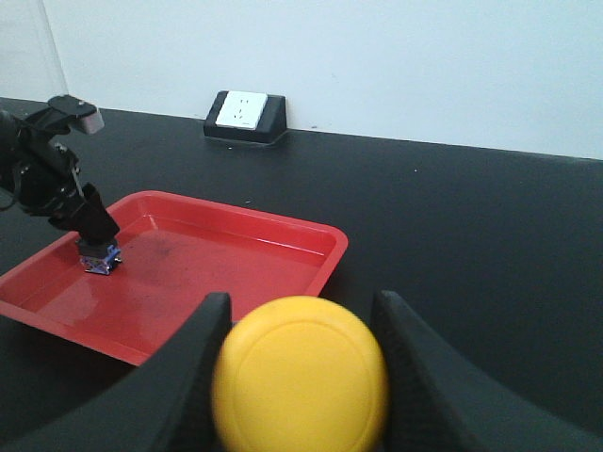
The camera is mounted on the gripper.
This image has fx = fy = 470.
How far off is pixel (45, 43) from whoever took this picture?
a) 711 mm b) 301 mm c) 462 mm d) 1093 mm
d

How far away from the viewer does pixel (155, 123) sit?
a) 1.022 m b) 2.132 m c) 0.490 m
a

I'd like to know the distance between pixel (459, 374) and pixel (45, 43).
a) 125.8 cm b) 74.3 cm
a

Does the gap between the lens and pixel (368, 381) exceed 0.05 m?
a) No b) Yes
b

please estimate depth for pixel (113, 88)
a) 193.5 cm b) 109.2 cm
b

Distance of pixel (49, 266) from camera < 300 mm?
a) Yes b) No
b

